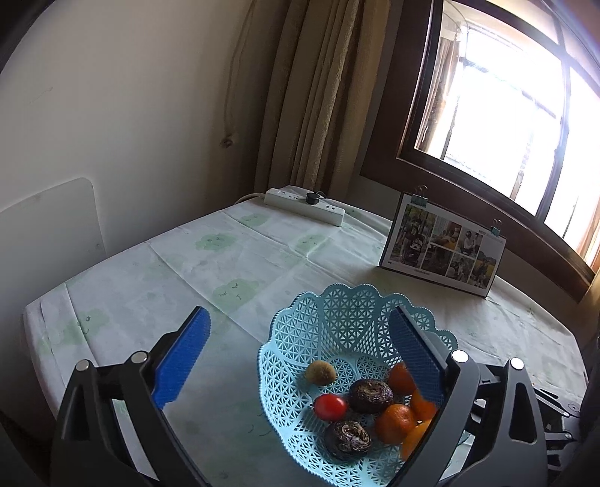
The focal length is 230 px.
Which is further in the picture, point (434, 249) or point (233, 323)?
point (434, 249)

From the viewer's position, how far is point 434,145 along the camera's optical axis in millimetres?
832

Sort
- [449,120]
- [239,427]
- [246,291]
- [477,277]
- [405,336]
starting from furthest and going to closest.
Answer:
[449,120] > [477,277] > [246,291] > [239,427] > [405,336]

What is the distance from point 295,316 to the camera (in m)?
0.21

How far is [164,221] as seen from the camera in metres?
0.64

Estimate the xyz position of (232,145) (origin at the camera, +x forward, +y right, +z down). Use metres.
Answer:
(0.735, -0.229, -0.351)

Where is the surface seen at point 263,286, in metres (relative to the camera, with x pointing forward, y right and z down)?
(0.301, -0.046, 0.053)

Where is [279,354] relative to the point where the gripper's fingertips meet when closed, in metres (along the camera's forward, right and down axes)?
(0.054, -0.015, 0.060)

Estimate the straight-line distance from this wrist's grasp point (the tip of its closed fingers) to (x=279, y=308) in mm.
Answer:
152

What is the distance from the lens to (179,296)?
0.25m

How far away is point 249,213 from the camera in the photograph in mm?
471

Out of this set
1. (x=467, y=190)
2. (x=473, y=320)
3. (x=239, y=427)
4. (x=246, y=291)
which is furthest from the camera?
(x=467, y=190)

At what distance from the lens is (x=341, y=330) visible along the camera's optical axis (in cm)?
24.4

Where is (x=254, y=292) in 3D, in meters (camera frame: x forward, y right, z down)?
(0.288, -0.056, 0.059)

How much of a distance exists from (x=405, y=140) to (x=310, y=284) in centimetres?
78.0

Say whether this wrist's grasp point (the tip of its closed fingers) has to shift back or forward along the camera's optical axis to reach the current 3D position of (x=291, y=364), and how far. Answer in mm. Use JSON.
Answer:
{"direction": "forward", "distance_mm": 63}

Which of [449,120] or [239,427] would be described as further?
[449,120]

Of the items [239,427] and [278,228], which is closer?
[239,427]

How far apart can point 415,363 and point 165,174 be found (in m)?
0.70

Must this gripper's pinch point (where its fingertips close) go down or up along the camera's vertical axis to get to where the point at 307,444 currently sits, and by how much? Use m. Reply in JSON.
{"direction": "down", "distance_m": 0.115}

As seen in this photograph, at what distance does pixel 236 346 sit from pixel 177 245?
19.9 centimetres

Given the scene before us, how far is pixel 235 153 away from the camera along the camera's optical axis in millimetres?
767

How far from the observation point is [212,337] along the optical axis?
0.22 metres

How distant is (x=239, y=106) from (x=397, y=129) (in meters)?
0.57

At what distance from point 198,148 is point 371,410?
748mm

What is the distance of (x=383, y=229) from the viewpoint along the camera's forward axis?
1.767 ft
